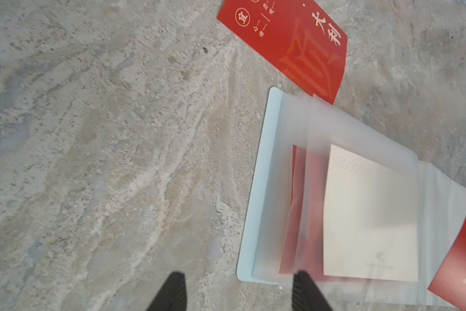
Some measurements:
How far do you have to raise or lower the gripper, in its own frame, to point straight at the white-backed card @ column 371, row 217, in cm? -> Down 10.2 cm
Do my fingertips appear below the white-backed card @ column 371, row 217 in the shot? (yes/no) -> Yes
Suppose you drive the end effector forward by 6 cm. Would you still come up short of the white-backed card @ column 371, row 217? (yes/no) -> Yes
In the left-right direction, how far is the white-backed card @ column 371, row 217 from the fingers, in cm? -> Right 11.6 cm
